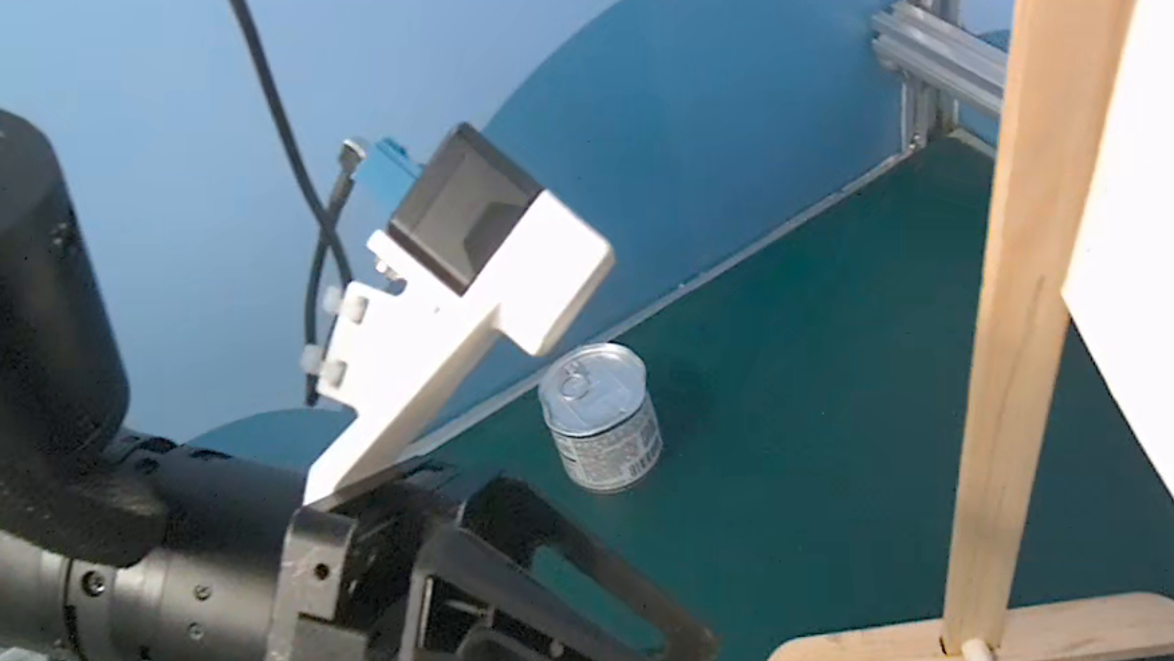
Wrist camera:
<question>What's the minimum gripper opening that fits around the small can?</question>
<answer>I'd say 7.0 centimetres.</answer>
